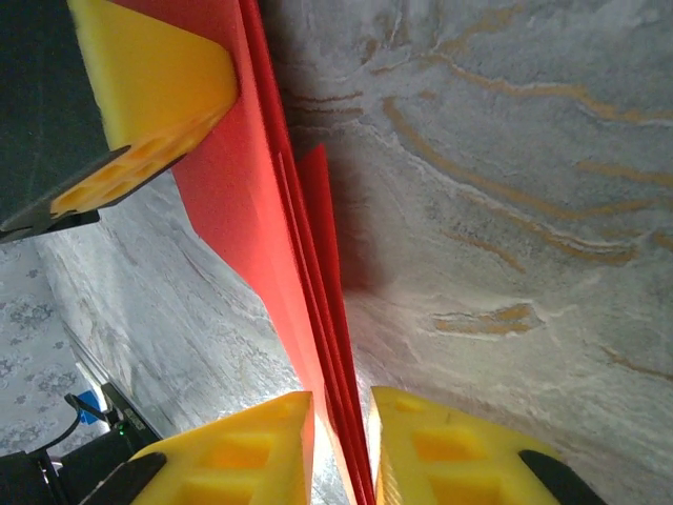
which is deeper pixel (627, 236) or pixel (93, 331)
pixel (93, 331)
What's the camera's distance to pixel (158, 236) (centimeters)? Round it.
around 21cm
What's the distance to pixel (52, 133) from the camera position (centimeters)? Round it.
around 9cm
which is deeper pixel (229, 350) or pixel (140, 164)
pixel (229, 350)
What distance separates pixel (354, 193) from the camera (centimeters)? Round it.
around 10cm
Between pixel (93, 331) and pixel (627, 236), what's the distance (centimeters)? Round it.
around 49cm
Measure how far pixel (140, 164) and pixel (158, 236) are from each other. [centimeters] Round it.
around 10cm
